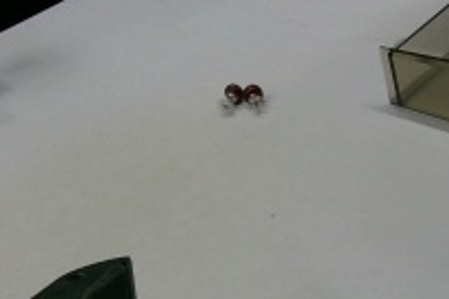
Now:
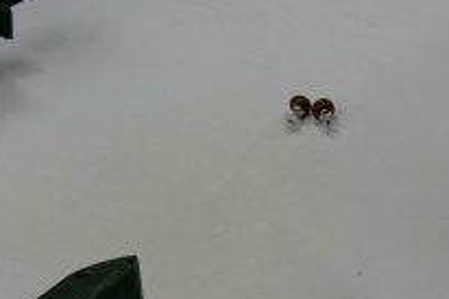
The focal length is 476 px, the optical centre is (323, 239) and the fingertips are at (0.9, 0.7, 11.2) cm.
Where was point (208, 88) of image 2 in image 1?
[157, 88]
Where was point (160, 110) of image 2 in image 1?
[115, 110]
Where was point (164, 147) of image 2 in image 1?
[117, 139]
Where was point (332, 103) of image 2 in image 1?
[260, 88]
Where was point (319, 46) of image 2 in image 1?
[255, 47]
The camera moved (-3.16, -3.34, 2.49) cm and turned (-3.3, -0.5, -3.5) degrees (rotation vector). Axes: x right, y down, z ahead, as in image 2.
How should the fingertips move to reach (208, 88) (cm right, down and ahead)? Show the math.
Match in image 1: (157, 88)
Lens distortion: small
Corrected for the turn = (157, 88) rotated by (3.3, 0.5, 3.5) degrees = (169, 48)
Disparity in y = 48 - 88 = -40 px
Pixels from centre = 48 - 239 = -191 px
Depth = (focal length * move down - pixels from centre * move ahead) / disparity = (476 * (-3.34) - (-191) * 2.49) / (-40) = (-1589.84 - (-475.59)) / (-40) = -1114.25 / (-40) = 27.9 cm
Right of the camera = (x - centre x) * depth / focal length = (208 - 323) * 27.9 / 476 = -6.7 cm
Down from the camera = (y - centre y) * depth / focal length = (88 - 239) * 27.9 / 476 = -8.9 cm
From the fingertips = (right, down, depth) - fingertips = (-6.7, -8.9, 27.9) - (0.9, 0.7, 11.2) = (-7.6, -9.6, 16.7) cm
Between the fingers? no
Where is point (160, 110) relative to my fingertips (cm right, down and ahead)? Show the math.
Match in image 1: (115, 110)
Lens distortion: small
Corrected for the turn = (115, 110) rotated by (3.3, 0.5, 3.5) degrees = (125, 68)
Disparity in y = 68 - 110 = -42 px
Pixels from centre = 68 - 239 = -171 px
Depth = (focal length * move down - pixels from centre * move ahead) / disparity = (476 * (-3.34) - (-171) * 2.49) / (-42) = (-1589.84 - (-425.79)) / (-42) = -1164.05 / (-42) = 27.7 cm
Right of the camera ≈ -9.6 cm
Down from the camera ≈ -7.5 cm
From the fingertips = (right, down, depth) - fingertips = (-9.6, -7.5, 27.7) - (0.9, 0.7, 11.2) = (-10.5, -8.2, 16.5) cm
Between the fingers? no
